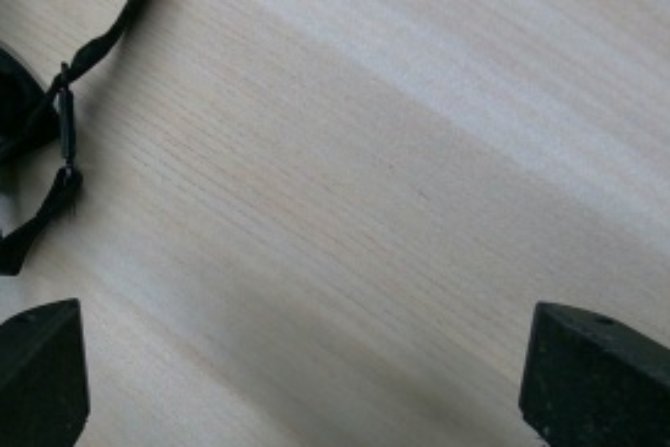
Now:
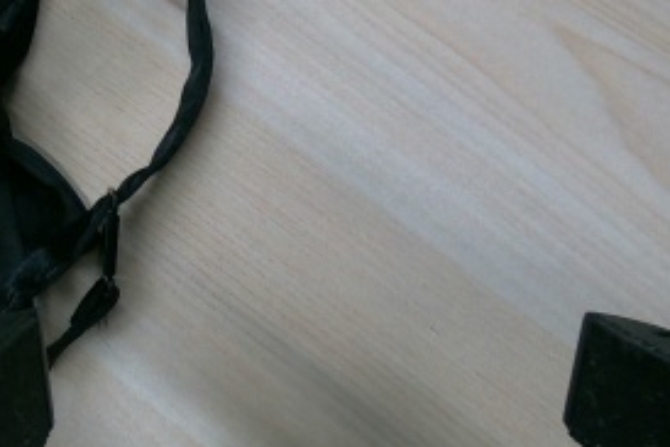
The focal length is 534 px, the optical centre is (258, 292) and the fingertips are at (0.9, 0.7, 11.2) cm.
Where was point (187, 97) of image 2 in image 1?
out of view
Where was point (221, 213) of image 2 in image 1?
[187, 89]
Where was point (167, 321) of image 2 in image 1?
[137, 208]
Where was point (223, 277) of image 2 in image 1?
[193, 156]
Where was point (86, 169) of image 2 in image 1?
[46, 57]
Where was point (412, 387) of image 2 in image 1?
[400, 258]
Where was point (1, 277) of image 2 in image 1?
out of view
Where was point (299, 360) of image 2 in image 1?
[277, 238]
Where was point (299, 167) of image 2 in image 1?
[267, 30]
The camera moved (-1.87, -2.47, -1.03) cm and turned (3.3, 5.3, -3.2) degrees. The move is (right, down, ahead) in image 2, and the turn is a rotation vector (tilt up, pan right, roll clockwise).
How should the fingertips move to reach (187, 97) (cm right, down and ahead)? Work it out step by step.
In image 1: out of view, so can't triangulate
Depth by eye ≈ 14.9 cm
Right of the camera = (x - centre x) * depth / focal length = (187 - 258) * 14.9 / 534 = -2.0 cm
Down from the camera = (y - centre y) * depth / focal length = (97 - 292) * 14.9 / 534 = -5.4 cm
From the fingertips = (right, down, depth) - fingertips = (-2.0, -5.4, 14.9) - (0.9, 0.7, 11.2) = (-2.9, -6.1, 3.7) cm
Between the fingers? no
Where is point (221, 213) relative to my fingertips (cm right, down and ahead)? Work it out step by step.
In image 1: (187, 89)
Lens distortion: small
Without the rotation = (187, 89) rotated by (-3.3, -5.3, 3.2) degrees = (149, 116)
Parallax in y = 116 - 213 = -97 px
Pixels from centre = 116 - 292 = -176 px
Depth = (focal length * move down - pixels from centre * move ahead) / parallax = (534 * (-2.47) - (-176) * (-1.03)) / (-97) = (-1318.98 - 181.28) / (-97) = -1500.26 / (-97) = 15.5 cm
Right of the camera = (x - centre x) * depth / focal length = (221 - 258) * 15.5 / 534 = -1.1 cm
Down from the camera = (y - centre y) * depth / focal length = (213 - 292) * 15.5 / 534 = -2.3 cm
From the fingertips = (right, down, depth) - fingertips = (-1.1, -2.3, 15.5) - (0.9, 0.7, 11.2) = (-2.0, -3.0, 4.3) cm
Between the fingers? no
